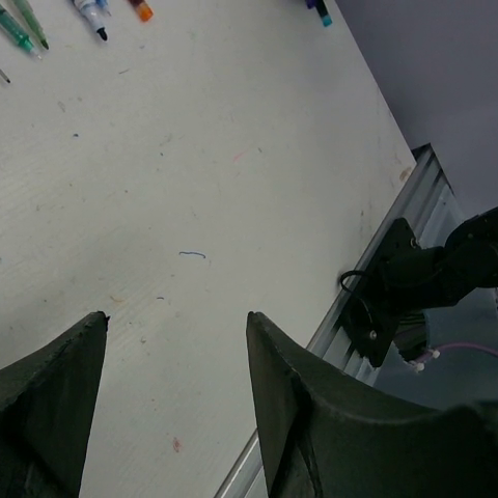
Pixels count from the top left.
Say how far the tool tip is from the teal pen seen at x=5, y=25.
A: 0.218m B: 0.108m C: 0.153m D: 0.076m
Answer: A
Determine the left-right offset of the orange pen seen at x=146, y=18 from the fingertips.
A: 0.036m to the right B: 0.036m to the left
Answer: B
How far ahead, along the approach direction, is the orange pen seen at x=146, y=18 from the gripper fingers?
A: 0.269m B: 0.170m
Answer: A
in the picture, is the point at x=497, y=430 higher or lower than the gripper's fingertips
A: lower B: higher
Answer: A
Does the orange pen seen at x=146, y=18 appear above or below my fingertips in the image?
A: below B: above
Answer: B
